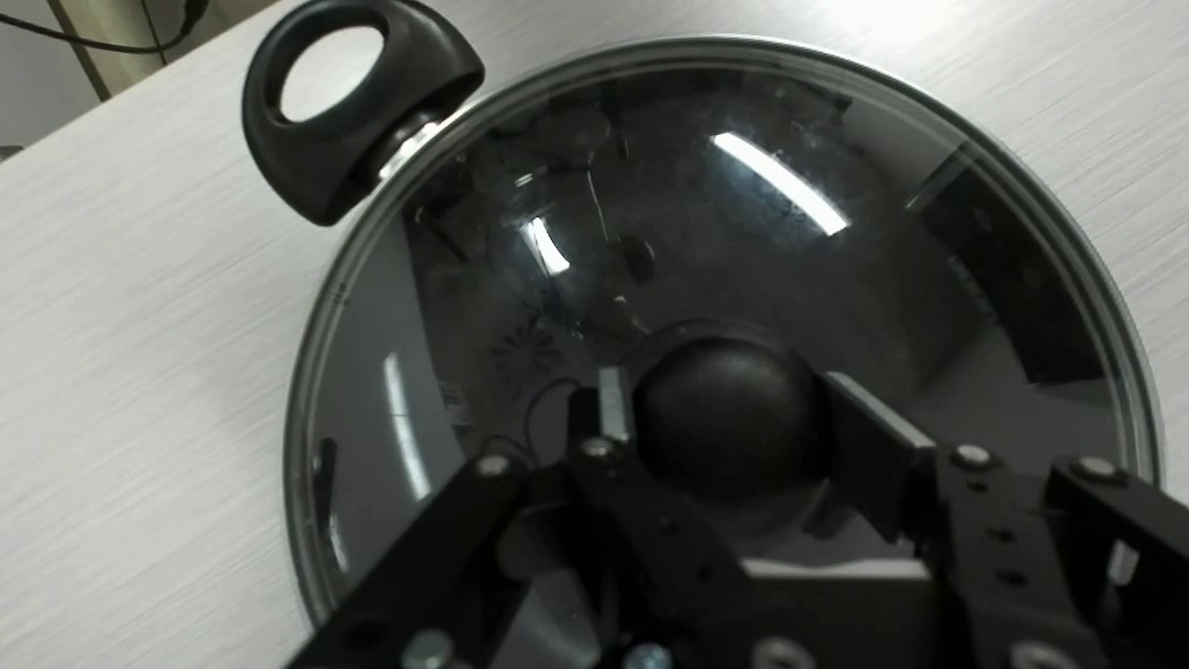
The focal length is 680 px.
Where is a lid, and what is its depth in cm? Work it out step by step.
Location: (720, 179)
Endpoints: (299, 361), (1077, 230)
Size in the image = √((1077 − 299)² + (361 − 230)²) = 789 px
Actual size ≈ 24.4 cm
Distance = focal length × actual size ÷ size in the image = 680 × 24.4 ÷ 789 = 21.0 cm
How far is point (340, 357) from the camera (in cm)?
22.0
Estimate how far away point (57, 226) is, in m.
0.33
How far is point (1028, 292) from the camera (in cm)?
20.7
